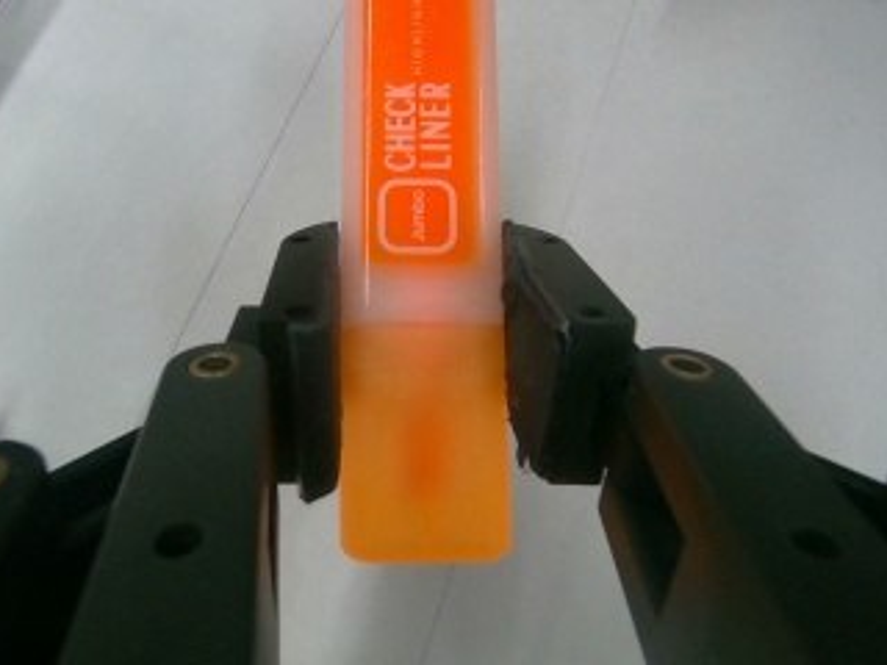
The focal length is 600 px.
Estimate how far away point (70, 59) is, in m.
0.20
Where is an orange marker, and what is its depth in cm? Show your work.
Location: (422, 464)
Endpoints: (342, 281), (500, 281)
Size in pixels = 500 - 342 = 158 px
Real size ~ 2.3 cm
Distance from the camera = focal length * real size / size in pixels = 600 * 2.3 / 158 = 8.7 cm
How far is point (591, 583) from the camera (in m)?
0.15
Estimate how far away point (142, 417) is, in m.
0.17
